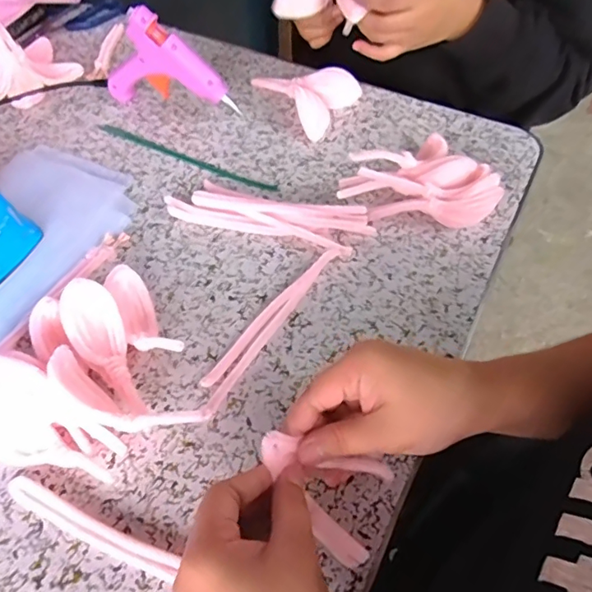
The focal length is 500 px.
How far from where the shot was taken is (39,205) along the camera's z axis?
43.5cm

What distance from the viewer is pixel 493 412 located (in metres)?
0.254

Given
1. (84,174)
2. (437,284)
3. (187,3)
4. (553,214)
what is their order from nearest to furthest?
(437,284), (84,174), (187,3), (553,214)

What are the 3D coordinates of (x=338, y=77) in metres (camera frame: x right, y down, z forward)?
(0.042, -0.215, 0.495)

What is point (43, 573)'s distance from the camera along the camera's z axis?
0.946ft

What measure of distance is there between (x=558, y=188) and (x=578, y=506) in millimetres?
1313

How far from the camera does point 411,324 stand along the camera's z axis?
37.2cm

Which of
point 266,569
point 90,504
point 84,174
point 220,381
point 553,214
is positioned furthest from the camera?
point 553,214

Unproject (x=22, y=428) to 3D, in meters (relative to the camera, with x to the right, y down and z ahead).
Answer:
(-0.173, 0.084, 0.319)

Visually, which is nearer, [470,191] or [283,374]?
[283,374]

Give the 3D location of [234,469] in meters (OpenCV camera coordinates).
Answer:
(-0.039, 0.110, 0.320)

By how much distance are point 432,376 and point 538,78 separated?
0.438 metres

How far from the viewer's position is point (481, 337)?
1117mm

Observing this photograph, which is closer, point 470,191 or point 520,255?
point 470,191

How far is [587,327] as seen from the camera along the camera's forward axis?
112.9cm

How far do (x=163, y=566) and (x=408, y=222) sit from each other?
0.307m

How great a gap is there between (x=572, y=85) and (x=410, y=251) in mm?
327

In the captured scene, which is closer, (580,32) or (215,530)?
(215,530)

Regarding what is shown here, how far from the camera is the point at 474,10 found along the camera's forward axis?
18.63 inches

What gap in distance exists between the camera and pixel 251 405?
34.1 centimetres

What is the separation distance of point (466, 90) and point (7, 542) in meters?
0.588

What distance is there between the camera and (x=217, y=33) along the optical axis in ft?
3.392

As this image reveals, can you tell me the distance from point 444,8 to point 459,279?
24.8cm
